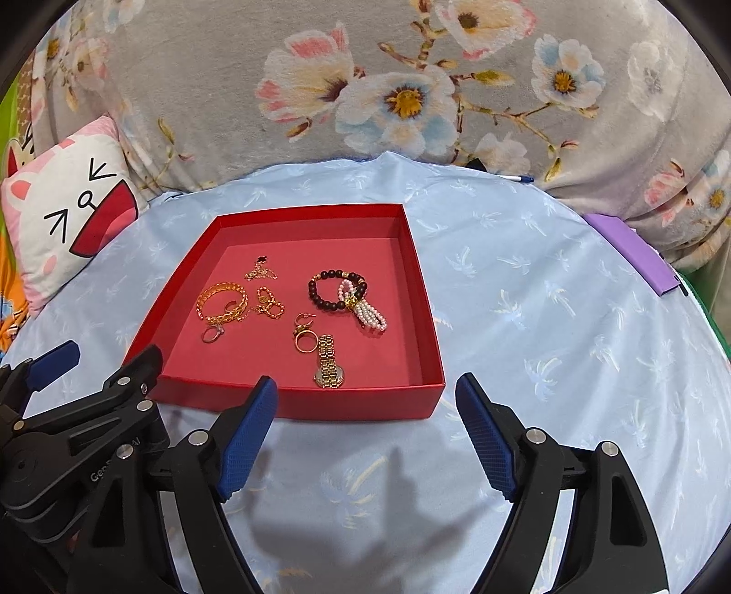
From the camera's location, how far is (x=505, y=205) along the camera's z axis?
39.0 centimetres

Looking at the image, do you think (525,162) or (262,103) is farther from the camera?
(525,162)

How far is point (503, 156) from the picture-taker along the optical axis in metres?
0.456

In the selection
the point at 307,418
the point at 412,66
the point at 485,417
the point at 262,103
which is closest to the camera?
the point at 485,417

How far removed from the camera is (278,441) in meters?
0.177

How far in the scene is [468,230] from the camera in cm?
35.5

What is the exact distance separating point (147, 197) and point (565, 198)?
3.112ft

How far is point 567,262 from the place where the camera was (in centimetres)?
32.3

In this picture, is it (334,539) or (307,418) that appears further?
(307,418)

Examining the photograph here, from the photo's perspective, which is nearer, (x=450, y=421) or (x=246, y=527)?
(x=246, y=527)

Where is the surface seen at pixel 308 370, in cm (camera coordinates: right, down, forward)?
(-4.7, 5.0, 21.9)

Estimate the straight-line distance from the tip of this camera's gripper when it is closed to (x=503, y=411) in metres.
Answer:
0.064

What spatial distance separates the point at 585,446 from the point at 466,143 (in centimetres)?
52.0

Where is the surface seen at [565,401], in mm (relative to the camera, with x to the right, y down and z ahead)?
(168, 79, 187)

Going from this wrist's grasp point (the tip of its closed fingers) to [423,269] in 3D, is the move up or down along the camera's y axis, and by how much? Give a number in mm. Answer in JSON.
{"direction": "up", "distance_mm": 79}

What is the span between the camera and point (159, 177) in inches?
18.48

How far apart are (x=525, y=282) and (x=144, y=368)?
356 millimetres

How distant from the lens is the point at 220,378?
0.211m

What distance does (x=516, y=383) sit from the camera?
206 mm

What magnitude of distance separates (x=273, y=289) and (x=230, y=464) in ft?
0.784

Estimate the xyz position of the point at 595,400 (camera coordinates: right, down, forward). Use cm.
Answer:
(20.3, 8.3, 18.1)

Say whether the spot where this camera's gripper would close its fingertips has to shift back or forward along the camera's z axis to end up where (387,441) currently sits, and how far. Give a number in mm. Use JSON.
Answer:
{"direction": "forward", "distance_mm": 49}

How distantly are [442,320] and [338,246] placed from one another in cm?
15.9

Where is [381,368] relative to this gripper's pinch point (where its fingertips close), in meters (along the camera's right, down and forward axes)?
(0.010, 0.012, 0.092)

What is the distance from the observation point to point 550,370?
21.2cm

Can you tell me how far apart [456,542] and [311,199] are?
438mm

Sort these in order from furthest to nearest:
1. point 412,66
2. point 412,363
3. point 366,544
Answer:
point 412,66 > point 412,363 > point 366,544
